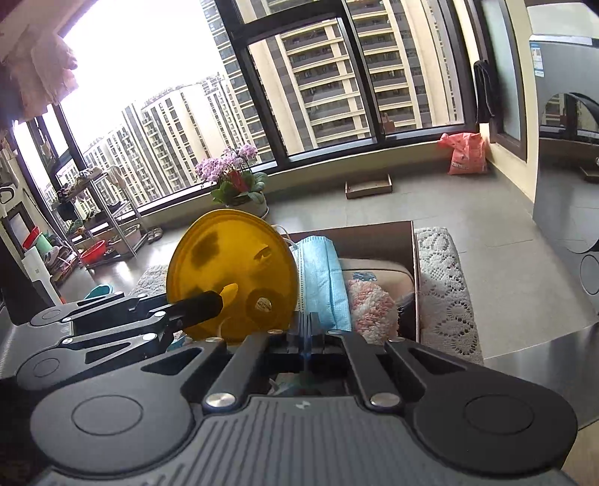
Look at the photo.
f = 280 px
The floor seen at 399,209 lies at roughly 140 centimetres from the camera.
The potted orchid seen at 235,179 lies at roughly 162 centimetres from the camera.
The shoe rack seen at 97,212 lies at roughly 198 centimetres from the camera.
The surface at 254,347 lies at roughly 8 centimetres from the camera.
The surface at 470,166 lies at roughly 142 centimetres from the camera.
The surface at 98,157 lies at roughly 203 centimetres from the camera.
